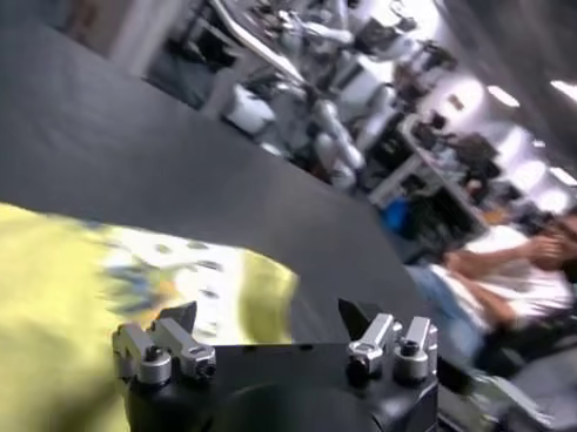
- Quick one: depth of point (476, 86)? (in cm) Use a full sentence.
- Point (476, 86) has a depth from the camera of 542.8cm.
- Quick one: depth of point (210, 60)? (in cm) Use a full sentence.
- Point (210, 60) has a depth from the camera of 368.4cm.
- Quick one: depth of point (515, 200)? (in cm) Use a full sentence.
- Point (515, 200) has a depth from the camera of 387.5cm.
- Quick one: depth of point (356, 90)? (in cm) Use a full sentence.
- Point (356, 90) has a depth from the camera of 194.3cm.
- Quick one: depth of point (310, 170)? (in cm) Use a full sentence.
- Point (310, 170) has a depth from the camera of 227.9cm.
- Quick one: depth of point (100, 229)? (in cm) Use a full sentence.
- Point (100, 229) has a depth from the camera of 29.0cm.
